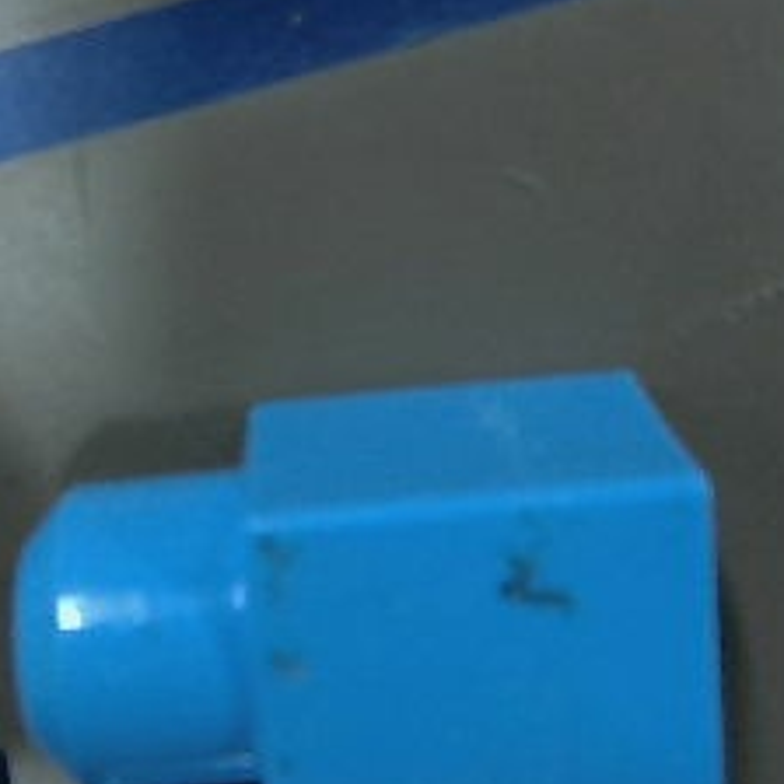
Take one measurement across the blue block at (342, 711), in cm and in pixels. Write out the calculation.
Real size: about 5.8 cm
Edge pixels: (31, 721), (720, 699)
Apparent size = sqrt((720 - 31)^2 + (721 - 699)^2) = 689 px
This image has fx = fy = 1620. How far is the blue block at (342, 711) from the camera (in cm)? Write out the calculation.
Depth = focal length * real size / apparent size = 1620 * 5.8 / 689 = 13.6 cm
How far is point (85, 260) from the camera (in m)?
0.158
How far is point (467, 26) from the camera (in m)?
0.156
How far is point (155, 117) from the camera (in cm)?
15.6
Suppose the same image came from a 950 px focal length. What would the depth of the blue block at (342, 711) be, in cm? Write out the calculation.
Depth = focal length * real size / apparent size = 950 * 5.8 / 689 = 8.0 cm
